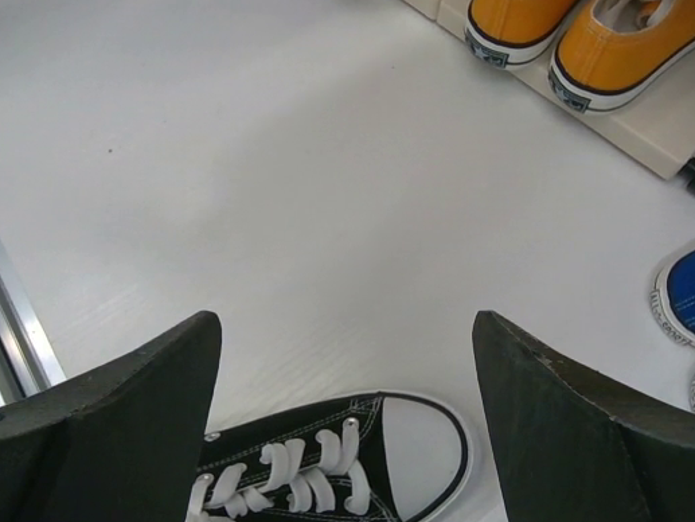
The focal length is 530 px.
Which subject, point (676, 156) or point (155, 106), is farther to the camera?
point (155, 106)

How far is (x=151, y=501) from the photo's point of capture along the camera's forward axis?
0.331 ft

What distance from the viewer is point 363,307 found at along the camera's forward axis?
0.370 metres

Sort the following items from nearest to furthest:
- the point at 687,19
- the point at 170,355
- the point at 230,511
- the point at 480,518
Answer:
the point at 170,355
the point at 230,511
the point at 480,518
the point at 687,19

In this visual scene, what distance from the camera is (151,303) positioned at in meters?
0.380

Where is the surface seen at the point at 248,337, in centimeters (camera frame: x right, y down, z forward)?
(-6.9, 5.3, 36.8)

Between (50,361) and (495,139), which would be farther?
(495,139)

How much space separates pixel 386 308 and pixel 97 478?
296mm

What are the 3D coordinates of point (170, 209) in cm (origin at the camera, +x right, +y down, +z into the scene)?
(-13.6, -4.0, 40.5)

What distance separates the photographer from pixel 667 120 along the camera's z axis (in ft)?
1.223

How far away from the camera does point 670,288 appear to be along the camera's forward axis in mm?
335

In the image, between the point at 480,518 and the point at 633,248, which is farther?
the point at 633,248

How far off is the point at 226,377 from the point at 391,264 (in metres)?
0.139

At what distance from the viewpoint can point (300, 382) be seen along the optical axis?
0.355 metres

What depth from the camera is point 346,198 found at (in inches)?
15.71

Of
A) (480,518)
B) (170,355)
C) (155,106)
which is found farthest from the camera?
(155,106)

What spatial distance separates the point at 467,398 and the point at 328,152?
8.28 inches

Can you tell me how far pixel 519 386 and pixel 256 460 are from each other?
0.680ft

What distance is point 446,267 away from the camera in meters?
0.376

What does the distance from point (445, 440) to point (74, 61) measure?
1.430 ft

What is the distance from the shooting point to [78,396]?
0.089m

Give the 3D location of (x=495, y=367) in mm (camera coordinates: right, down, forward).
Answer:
(36, 26, 128)

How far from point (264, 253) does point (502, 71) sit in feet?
0.804
